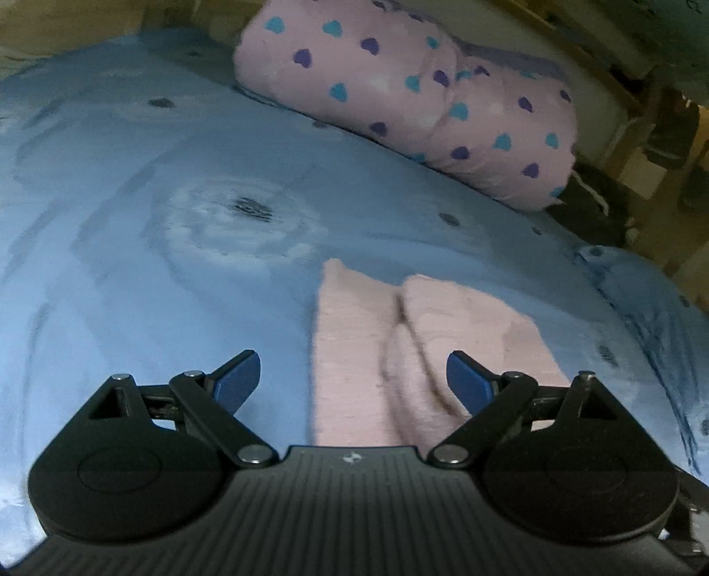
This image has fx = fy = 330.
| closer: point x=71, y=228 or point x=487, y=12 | Point x=71, y=228. |
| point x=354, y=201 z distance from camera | 0.480 metres. |
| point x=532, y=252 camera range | 0.658 metres. |
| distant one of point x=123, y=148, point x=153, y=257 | Point x=123, y=148. |
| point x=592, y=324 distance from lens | 0.506 metres. |
